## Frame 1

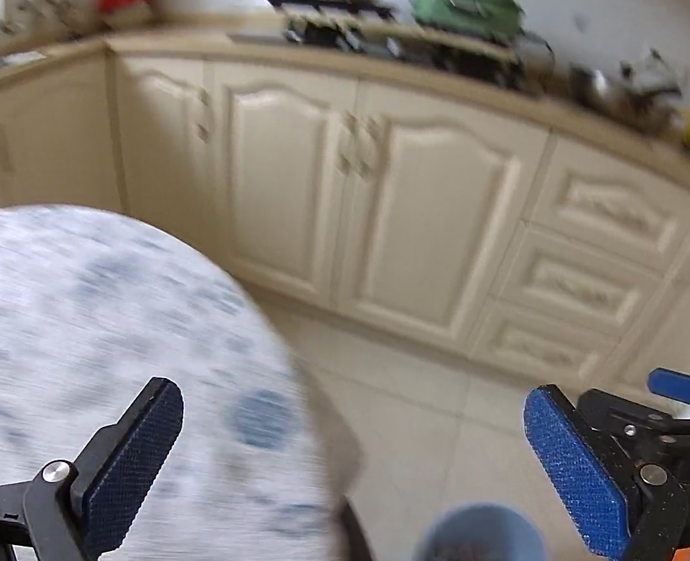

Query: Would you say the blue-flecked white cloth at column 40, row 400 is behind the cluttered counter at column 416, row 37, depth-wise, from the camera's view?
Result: no
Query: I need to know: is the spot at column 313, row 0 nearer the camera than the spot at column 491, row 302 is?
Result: yes
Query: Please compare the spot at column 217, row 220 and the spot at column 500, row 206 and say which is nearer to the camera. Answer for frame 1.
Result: the spot at column 500, row 206
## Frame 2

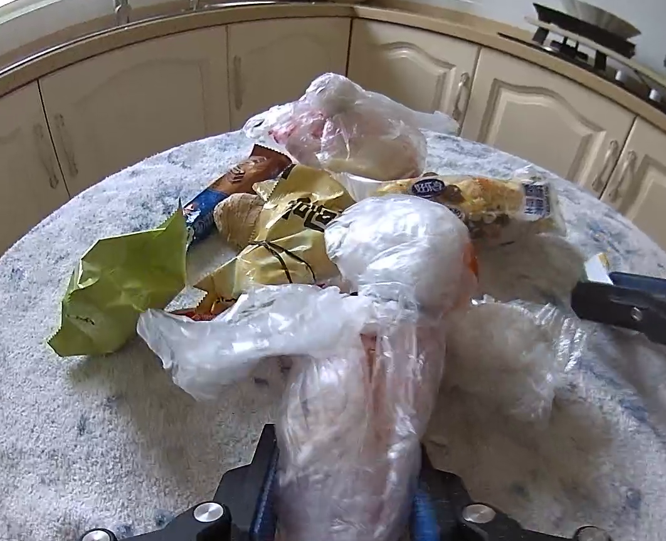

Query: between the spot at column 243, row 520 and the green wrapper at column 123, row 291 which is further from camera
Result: the green wrapper at column 123, row 291
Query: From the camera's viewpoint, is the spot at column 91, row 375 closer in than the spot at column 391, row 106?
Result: yes
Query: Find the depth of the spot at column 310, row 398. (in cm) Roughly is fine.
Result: about 9 cm
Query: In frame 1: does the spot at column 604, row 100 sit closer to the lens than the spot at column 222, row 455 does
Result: no
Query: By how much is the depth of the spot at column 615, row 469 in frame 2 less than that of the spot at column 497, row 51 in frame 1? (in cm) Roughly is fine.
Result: 66 cm
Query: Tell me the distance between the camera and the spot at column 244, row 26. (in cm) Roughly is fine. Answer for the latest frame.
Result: about 76 cm
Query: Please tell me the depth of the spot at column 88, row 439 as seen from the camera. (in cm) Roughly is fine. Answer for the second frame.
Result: about 12 cm
